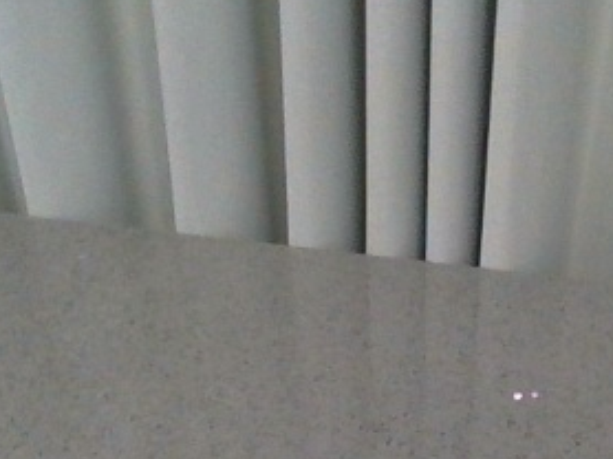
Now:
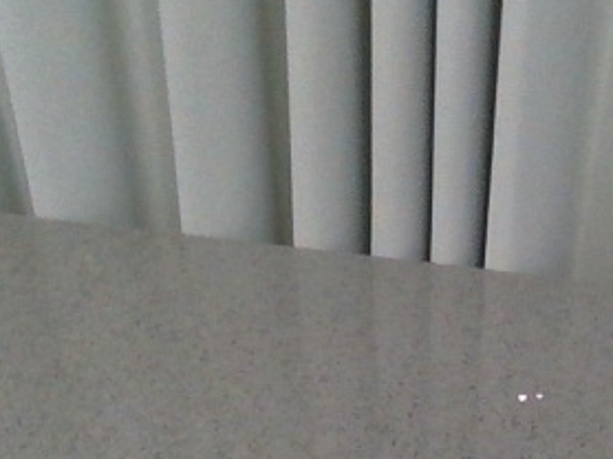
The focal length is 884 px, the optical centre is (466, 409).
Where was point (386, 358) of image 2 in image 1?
[382, 357]
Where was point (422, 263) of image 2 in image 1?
[417, 262]
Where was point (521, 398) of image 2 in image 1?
[516, 396]
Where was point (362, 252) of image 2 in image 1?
[357, 251]
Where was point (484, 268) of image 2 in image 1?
[479, 266]
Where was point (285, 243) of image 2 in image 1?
[280, 242]
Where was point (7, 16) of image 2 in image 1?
[0, 14]
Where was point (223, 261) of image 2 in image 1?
[218, 260]
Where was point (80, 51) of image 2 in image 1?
[73, 50]
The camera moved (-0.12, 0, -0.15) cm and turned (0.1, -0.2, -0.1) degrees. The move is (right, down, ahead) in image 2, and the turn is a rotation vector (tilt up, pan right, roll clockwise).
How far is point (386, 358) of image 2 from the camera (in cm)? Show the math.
In image 1: (382, 357)
Lens distortion: small
Without the rotation = (382, 357) rotated by (-0.1, 0.2, 0.1) degrees = (385, 358)
Disparity in x = 385 − 386 = -1 px, too small to triangulate
Estimated depth ≈ 60.2 cm
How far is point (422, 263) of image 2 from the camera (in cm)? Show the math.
In image 1: (417, 262)
Lens distortion: small
Without the rotation = (417, 262) rotated by (-0.1, 0.2, 0.1) degrees = (420, 264)
Disparity in x = 420 − 422 = -2 px, too small to triangulate
Estimated depth ≈ 74.6 cm
